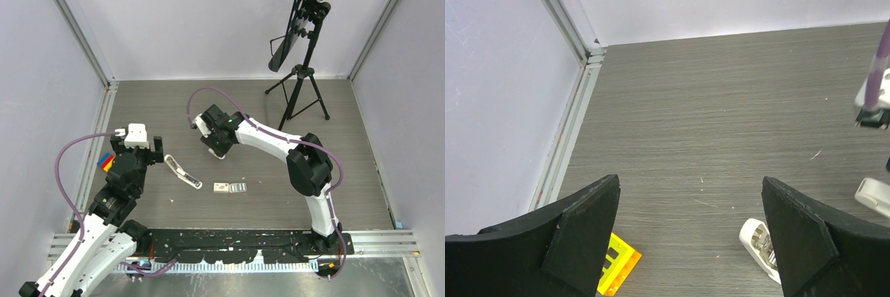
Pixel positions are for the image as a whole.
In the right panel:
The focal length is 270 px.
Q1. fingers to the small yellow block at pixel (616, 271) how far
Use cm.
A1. Approx. 25.3cm.

